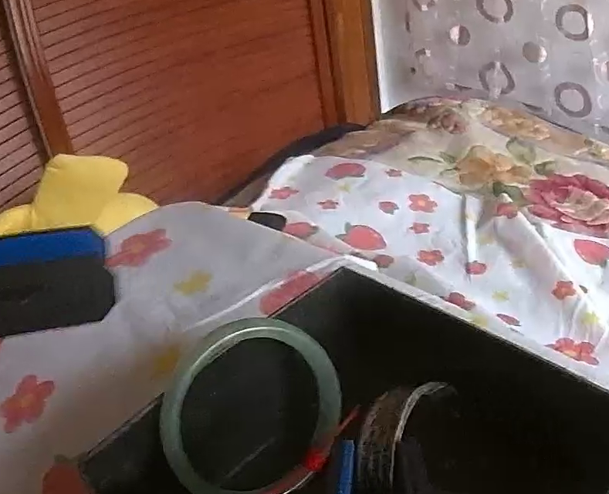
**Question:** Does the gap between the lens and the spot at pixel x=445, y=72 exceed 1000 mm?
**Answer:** yes

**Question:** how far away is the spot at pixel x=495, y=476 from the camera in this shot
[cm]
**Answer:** Approximately 14.2 cm.

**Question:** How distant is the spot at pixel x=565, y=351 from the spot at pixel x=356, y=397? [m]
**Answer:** Best guess: 0.439 m.

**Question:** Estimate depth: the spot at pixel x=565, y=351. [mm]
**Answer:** 508 mm.

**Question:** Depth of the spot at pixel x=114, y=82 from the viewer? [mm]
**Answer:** Roughly 804 mm from the viewpoint.

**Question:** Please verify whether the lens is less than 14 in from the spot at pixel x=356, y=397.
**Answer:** yes

